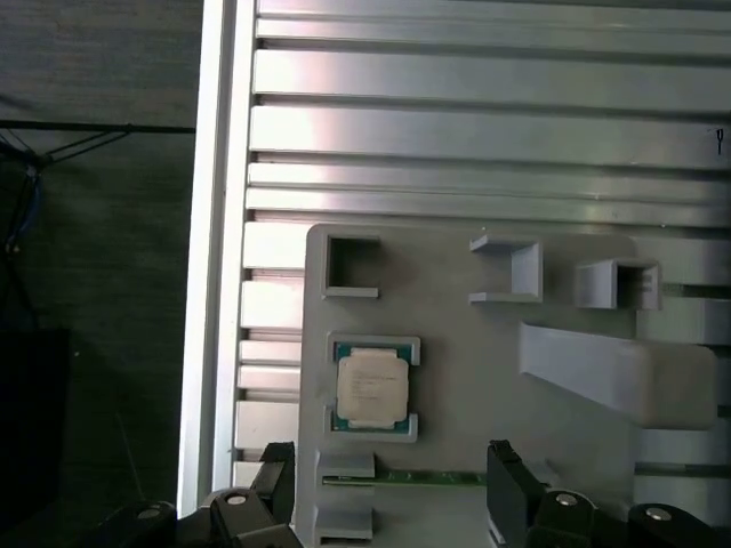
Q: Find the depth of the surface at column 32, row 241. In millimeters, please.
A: About 1165 millimeters from the camera.
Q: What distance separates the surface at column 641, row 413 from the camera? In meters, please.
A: Maybe 0.16 meters.
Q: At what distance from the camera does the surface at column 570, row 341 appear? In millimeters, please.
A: Approximately 227 millimeters.
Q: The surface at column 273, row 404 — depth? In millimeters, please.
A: It's 300 millimeters away.
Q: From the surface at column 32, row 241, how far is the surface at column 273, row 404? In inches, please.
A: Roughly 47 inches.
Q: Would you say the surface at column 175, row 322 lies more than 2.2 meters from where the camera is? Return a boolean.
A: False
